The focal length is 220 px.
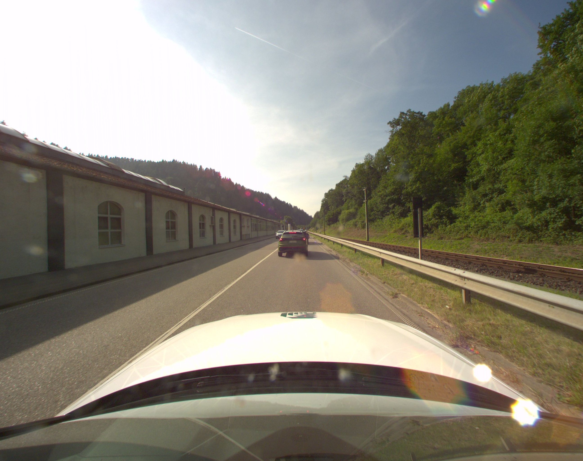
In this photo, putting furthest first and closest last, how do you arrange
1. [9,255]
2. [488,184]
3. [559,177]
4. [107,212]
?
1. [488,184]
2. [559,177]
3. [107,212]
4. [9,255]

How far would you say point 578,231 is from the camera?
13995mm

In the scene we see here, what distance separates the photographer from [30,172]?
754 cm

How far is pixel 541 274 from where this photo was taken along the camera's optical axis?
663cm

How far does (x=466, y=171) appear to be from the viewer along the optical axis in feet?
119

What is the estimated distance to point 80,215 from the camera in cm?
920

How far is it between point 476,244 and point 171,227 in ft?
79.0

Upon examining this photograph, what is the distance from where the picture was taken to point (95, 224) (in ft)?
32.3

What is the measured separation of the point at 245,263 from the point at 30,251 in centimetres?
735

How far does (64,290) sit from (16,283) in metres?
2.40

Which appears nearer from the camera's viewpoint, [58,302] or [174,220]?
[58,302]

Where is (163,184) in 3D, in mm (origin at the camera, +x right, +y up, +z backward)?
(-14501, 4784, -23927)

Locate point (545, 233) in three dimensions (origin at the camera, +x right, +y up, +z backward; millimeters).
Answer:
(16626, -272, -14526)

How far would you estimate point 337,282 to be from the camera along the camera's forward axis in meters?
6.37

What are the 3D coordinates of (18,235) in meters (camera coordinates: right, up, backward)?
(-9.11, -0.21, -7.16)

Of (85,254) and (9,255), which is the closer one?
(9,255)

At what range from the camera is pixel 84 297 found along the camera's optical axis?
5.13m

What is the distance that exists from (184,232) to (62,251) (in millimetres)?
9007

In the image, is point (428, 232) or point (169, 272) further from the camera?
point (428, 232)

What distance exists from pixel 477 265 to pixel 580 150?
11190 millimetres

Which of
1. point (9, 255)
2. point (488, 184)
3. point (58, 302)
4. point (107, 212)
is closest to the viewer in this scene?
point (58, 302)

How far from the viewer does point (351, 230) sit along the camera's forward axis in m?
58.6

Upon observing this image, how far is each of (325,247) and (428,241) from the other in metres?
12.3
